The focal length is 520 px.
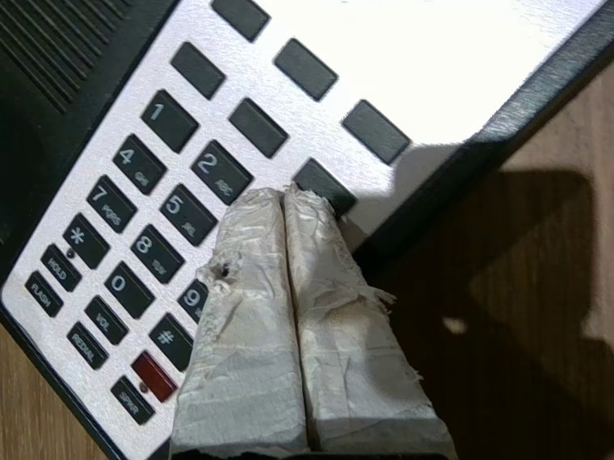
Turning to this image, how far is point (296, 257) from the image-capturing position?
0.323 ft

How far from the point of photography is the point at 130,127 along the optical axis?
134 mm

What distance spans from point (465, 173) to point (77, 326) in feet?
0.382

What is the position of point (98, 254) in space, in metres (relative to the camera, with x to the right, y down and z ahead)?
(-0.060, 0.007, 0.143)

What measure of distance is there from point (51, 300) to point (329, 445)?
4.60 inches

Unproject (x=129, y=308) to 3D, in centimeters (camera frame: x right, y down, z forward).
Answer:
(-5.0, 2.2, 14.2)

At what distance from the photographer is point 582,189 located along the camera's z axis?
15.0cm

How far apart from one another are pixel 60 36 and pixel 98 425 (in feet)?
0.388

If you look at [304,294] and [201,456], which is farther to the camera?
[304,294]

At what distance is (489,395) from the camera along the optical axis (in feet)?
0.530

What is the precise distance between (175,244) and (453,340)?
88 millimetres

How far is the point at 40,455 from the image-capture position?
0.663ft

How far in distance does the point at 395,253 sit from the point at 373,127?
2.9cm

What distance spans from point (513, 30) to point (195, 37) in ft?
0.228

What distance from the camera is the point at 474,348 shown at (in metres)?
0.161

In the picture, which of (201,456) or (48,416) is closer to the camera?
(201,456)

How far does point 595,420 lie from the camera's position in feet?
0.507

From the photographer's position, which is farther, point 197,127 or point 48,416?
point 48,416

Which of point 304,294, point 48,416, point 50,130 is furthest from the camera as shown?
point 48,416

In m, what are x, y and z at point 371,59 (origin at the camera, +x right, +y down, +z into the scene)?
(0.013, -0.036, 0.113)

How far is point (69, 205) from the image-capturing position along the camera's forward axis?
0.145 meters

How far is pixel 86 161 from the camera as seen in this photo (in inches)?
5.51

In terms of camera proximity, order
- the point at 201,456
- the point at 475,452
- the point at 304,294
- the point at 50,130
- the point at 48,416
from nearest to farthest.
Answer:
1. the point at 201,456
2. the point at 304,294
3. the point at 50,130
4. the point at 475,452
5. the point at 48,416
